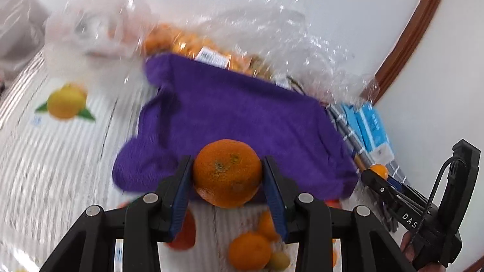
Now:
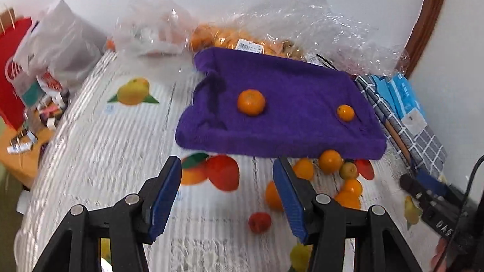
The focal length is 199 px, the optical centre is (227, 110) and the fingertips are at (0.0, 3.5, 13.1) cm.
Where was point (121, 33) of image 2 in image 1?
[62, 21]
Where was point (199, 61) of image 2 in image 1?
[151, 70]
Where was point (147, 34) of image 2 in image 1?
[94, 26]
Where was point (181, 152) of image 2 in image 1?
[120, 195]
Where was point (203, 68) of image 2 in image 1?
[155, 80]
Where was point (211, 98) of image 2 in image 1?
[161, 122]
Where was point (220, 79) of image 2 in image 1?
[174, 95]
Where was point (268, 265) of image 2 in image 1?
out of view
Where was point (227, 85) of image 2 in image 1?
[183, 105]
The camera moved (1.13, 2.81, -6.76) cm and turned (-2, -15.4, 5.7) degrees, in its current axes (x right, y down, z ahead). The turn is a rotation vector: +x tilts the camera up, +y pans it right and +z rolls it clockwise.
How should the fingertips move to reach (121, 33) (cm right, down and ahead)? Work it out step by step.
Same point in image 1: (62, 21)
Lens distortion: too large to triangulate
Depth: about 23.0 cm
Right of the camera: about -14.5 cm
Down from the camera: about -10.5 cm
Offset = (right, down, depth) - fingertips = (-14.5, -10.5, 23.0) - (0.0, 3.5, 13.1) = (-14.5, -14.0, 9.9) cm
Between the fingers? no
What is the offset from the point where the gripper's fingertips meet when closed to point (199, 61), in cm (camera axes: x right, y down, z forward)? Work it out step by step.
Same point in image 1: (151, 70)
Lens distortion: small
Without the rotation = (151, 70) rotated by (2, 15.4, -5.7) degrees = (204, 70)
Shift in y = 70 - 61 = 9 px, too small to triangulate
Depth: about 34.0 cm
Right of the camera: about -4.9 cm
Down from the camera: about -8.5 cm
Offset = (right, down, depth) - fingertips = (-4.9, -8.5, 34.0) - (0.0, 3.5, 13.1) = (-4.9, -12.0, 20.9) cm
Between the fingers? no
